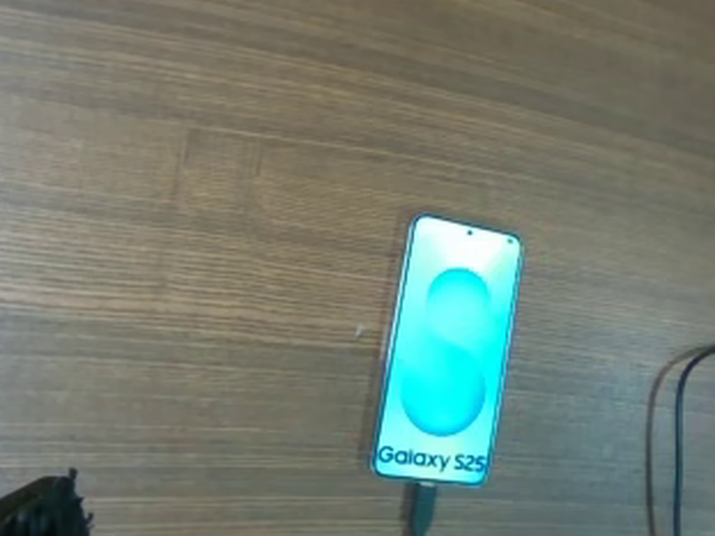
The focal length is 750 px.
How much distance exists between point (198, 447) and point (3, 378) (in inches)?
3.73

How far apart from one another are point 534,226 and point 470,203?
4.5 cm

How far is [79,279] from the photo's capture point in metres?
0.38

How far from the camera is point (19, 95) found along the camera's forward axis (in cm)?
37.1

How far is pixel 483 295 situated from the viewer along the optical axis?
0.42 meters

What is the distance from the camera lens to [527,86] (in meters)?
0.45

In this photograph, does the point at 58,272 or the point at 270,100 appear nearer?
the point at 58,272

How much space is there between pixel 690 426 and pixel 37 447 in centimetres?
38.3

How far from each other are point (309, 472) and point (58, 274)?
6.26 inches

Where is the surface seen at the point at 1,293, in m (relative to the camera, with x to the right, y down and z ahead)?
(-0.163, 0.012, 0.365)

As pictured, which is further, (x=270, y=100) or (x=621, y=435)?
(x=621, y=435)

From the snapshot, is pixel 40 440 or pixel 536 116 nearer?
pixel 40 440

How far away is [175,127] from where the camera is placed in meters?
0.39

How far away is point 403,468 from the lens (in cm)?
40.8

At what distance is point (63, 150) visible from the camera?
37.5 cm

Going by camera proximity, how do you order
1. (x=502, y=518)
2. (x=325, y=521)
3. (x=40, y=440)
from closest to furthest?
(x=40, y=440) < (x=325, y=521) < (x=502, y=518)

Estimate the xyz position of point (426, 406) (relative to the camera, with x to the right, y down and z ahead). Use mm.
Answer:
(39, 76, 412)

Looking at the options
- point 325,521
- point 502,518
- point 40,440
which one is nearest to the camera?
point 40,440

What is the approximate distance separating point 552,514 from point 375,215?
0.687ft

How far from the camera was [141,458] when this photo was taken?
0.38 meters

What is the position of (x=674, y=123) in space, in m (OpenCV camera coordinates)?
(0.213, -0.097, 0.477)

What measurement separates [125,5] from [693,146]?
35.9cm

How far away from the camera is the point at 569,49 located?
0.46 m
